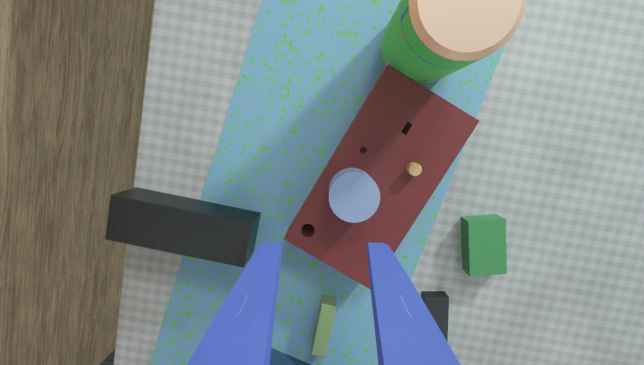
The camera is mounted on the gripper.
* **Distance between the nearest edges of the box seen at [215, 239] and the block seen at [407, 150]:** 2.8 cm
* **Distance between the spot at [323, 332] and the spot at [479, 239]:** 16.3 cm
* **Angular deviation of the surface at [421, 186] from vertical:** 90 deg
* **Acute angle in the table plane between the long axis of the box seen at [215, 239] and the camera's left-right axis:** 12 deg
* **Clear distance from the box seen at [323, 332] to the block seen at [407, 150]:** 3.4 cm
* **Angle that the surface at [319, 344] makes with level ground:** 0 deg
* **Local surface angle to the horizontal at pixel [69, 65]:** 90 deg
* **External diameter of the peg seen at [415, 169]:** 1.0 cm
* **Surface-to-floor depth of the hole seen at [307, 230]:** 2.3 cm
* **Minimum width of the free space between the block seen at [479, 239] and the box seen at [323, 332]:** 12.3 cm
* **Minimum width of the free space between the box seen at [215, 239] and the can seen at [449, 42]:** 17.2 cm
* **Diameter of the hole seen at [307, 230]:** 1.2 cm
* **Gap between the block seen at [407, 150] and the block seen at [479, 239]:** 4.6 cm
